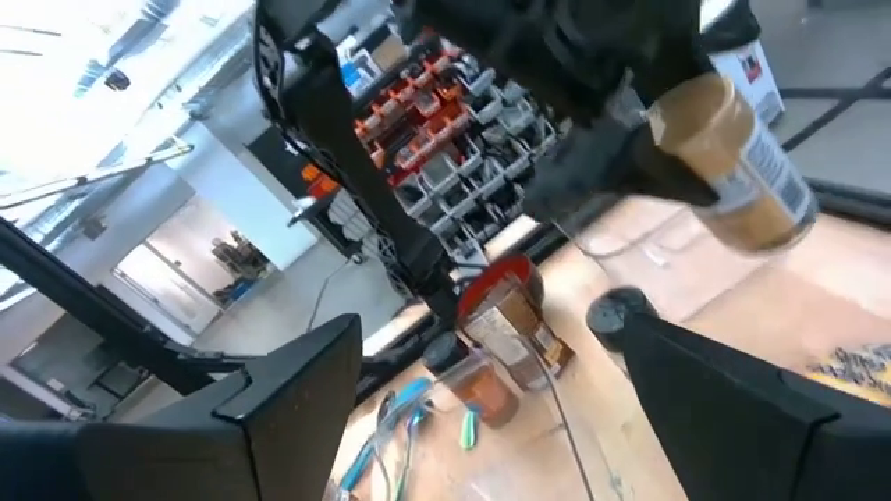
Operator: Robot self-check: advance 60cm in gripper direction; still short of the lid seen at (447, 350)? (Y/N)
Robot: N
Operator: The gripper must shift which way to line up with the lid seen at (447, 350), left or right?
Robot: left
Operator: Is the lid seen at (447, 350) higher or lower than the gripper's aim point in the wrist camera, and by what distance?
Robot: down: 18.7cm
